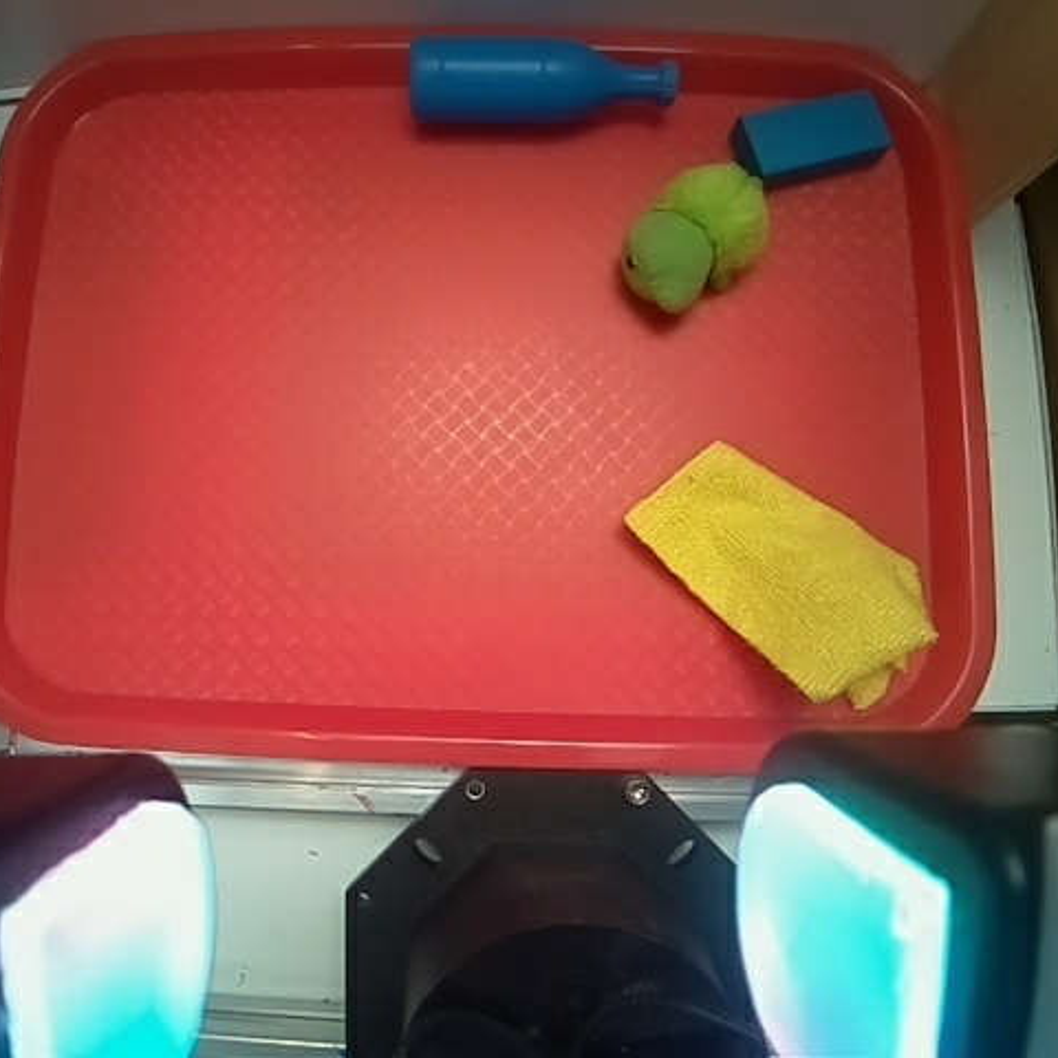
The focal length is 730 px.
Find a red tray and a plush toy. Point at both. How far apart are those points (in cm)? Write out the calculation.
Red tray: at (327, 662), depth ≈ 29.5 cm
Plush toy: at (695, 234), depth ≈ 28.4 cm
Difference across the image ≈ 22.5 cm
Depth difference = 29.5 − 28.4 = 1.1 cm
Total distance = √(difference across the image² + depth difference²) = √(22.5² + 1.1²) = 22.5 cm
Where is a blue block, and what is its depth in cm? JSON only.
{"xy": [812, 137], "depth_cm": 29.4}
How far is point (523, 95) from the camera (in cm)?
29.2
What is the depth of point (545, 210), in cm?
30.9
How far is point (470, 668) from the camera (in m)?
0.29
